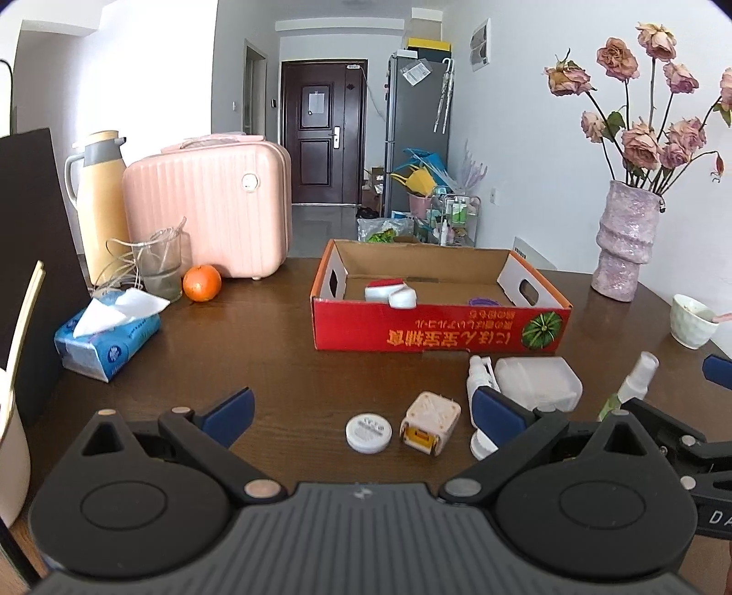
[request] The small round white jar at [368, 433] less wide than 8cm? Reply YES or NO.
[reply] YES
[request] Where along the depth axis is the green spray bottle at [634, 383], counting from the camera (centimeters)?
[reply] about 19.3cm
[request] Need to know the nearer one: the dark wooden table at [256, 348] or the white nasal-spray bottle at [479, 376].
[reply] the white nasal-spray bottle
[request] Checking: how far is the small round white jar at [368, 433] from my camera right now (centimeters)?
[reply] about 28.5cm
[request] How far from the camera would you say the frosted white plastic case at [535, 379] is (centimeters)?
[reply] about 30.4cm
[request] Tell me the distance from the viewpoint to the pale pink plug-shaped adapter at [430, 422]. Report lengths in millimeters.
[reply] about 268mm
